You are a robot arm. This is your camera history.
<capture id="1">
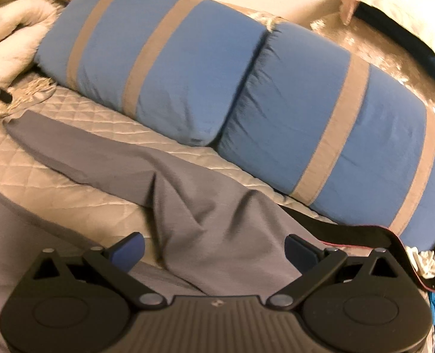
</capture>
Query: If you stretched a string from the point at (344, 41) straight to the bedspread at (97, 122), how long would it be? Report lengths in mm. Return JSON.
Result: {"value_mm": 590}
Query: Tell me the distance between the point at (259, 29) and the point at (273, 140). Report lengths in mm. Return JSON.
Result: {"value_mm": 257}
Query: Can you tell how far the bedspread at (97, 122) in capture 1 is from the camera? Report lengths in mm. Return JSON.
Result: {"value_mm": 400}
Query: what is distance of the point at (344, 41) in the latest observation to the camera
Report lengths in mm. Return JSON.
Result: {"value_mm": 394}
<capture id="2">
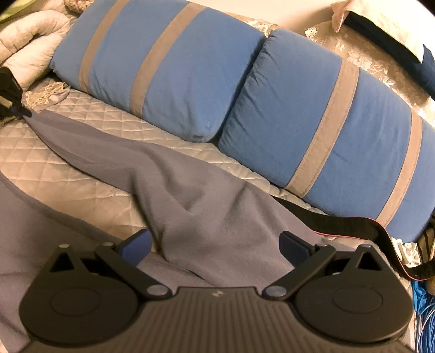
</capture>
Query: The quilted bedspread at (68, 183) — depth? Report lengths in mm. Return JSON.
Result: {"value_mm": 221}
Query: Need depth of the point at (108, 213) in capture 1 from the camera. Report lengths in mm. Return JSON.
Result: {"value_mm": 229}
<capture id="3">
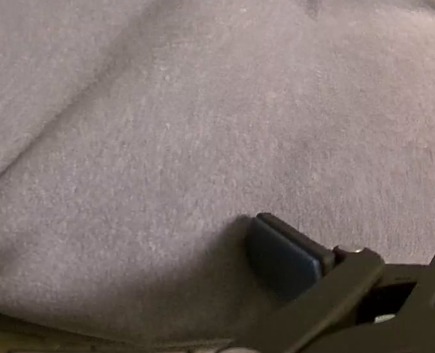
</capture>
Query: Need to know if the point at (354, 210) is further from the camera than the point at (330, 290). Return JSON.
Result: {"value": true}
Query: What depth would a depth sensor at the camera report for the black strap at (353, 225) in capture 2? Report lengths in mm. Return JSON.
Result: {"value_mm": 311}
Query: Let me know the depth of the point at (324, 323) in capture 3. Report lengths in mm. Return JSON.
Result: {"value_mm": 74}
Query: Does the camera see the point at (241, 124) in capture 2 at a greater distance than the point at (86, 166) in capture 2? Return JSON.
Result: {"value": true}
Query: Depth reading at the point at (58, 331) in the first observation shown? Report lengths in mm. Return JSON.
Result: {"value_mm": 34}
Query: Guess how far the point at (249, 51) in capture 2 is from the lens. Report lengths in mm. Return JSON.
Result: {"value_mm": 367}
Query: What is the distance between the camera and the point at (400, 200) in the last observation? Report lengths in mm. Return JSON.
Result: {"value_mm": 151}
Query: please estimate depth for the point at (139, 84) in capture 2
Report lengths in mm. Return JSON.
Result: {"value_mm": 388}
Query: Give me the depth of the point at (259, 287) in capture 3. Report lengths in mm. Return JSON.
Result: {"value_mm": 125}
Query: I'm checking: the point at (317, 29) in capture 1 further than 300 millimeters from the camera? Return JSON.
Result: {"value": true}
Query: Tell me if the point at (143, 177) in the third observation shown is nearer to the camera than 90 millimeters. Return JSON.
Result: {"value": false}
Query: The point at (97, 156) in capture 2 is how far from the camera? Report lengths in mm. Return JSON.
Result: {"value_mm": 273}
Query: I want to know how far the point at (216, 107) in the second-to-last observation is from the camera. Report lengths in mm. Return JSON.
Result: {"value_mm": 388}
